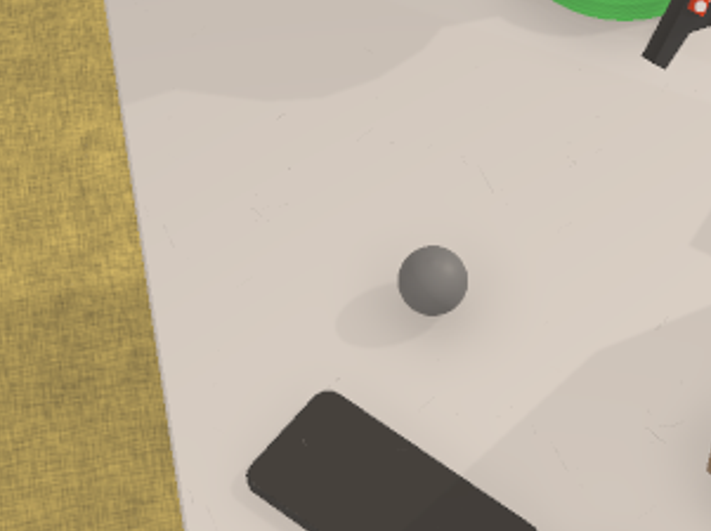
How far is the phone at column 393, row 510 located from the ball at column 433, row 282?
0.132 meters.

Distance, the spot at pixel column 341, row 286 to the spot at pixel column 480, row 227?
0.090 meters.

Say the depth of the ball at column 433, row 282.
1.074 meters.

Report the point-to-point distance between the spot at pixel column 669, row 289 and the spot at pixel column 421, row 166.
0.168 meters.

Estimate the distance from the camera to the phone at column 393, row 510.
1.029 meters.

